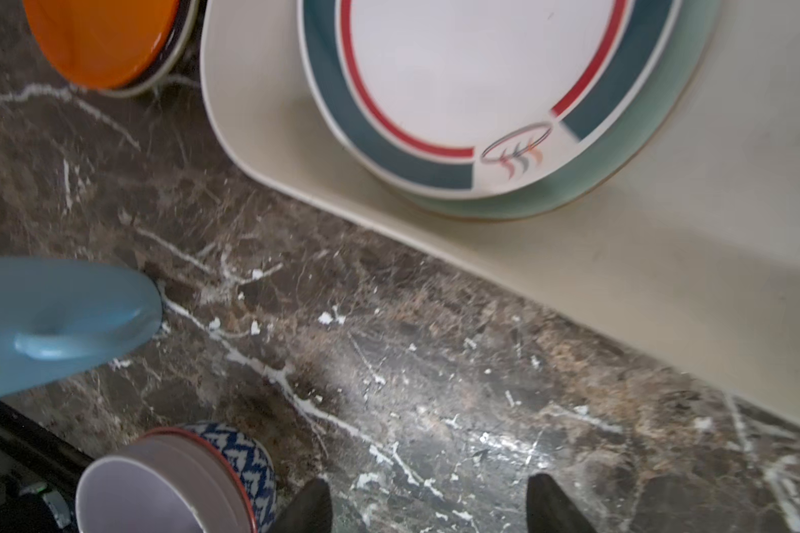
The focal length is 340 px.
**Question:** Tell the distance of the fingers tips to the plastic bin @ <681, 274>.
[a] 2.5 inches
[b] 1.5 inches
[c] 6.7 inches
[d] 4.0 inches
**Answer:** c

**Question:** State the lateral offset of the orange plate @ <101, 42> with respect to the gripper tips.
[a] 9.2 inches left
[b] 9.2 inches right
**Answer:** a

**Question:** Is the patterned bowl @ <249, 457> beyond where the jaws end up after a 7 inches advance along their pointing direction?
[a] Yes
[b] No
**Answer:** b

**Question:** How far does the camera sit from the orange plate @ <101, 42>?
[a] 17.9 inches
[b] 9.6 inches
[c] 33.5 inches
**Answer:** b

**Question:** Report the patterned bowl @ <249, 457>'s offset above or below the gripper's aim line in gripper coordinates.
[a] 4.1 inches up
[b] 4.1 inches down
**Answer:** b

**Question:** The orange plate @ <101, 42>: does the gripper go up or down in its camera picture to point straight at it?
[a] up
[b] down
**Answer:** a

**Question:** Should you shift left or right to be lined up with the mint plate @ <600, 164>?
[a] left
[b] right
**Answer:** b

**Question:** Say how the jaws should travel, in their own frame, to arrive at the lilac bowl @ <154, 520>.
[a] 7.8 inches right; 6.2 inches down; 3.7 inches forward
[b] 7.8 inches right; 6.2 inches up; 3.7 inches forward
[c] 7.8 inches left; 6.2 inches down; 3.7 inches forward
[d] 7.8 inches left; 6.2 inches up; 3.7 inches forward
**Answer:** c

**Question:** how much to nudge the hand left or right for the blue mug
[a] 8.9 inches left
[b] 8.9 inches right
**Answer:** a

